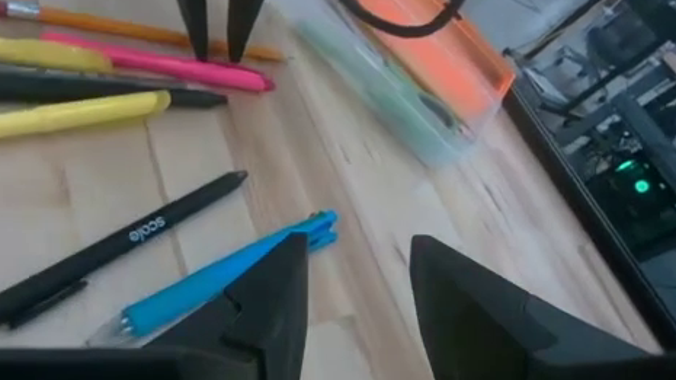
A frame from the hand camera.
Is the spot at pixel 138,342 less than 270mm away from where the picture was taken?
A) No B) Yes
B)
Tell me by how much the spot at pixel 461,44 is farther from the camera than the spot at pixel 42,150.
A) 123mm B) 374mm C) 652mm D) 214mm
B)
Find the real distance, not the image one, between the spot at pixel 461,44 and the spot at pixel 118,270.
A) 497mm B) 858mm
A)
Using depth, how far is the spot at pixel 138,342 from the spot at pixel 508,26?
A) 4194mm B) 7019mm
A)
Pick the farther one: the spot at pixel 303,80 or the spot at pixel 508,26.
A) the spot at pixel 508,26 B) the spot at pixel 303,80
A)
